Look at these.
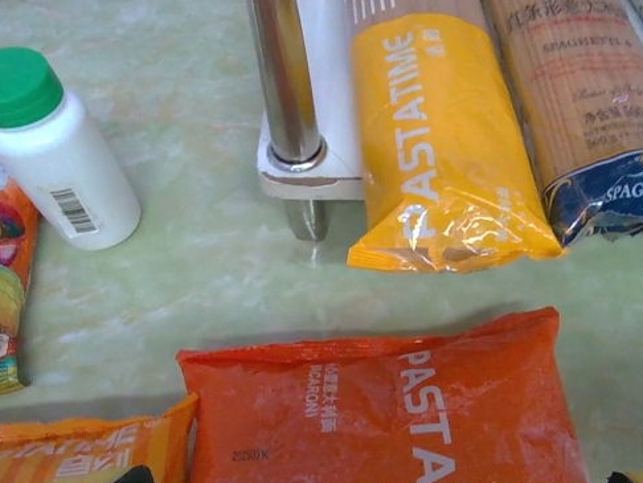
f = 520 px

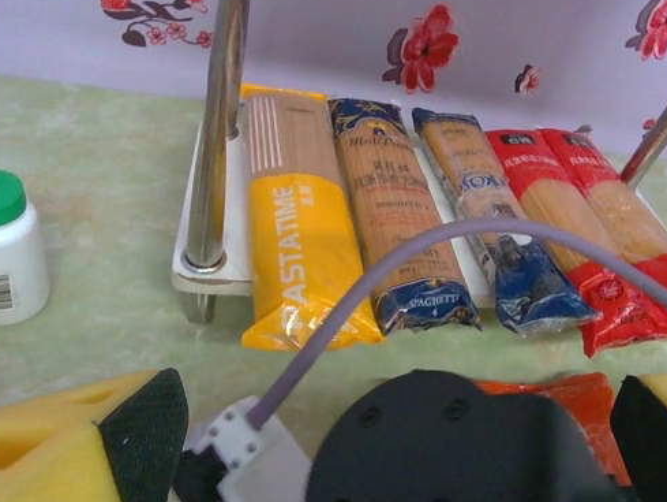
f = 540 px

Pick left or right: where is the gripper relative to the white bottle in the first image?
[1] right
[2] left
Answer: 1
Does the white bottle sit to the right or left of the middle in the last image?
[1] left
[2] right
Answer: 1
